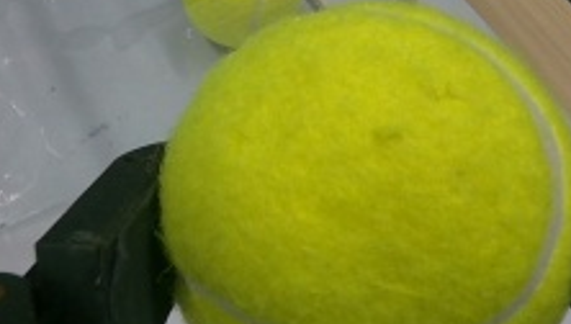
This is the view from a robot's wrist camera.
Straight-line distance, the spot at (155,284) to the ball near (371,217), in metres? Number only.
0.034

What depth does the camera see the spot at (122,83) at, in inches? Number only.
12.3

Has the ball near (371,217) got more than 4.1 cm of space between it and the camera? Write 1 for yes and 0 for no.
1

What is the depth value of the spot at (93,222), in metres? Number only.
0.073

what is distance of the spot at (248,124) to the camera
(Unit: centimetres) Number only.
7.6

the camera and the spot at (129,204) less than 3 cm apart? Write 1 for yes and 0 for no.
0

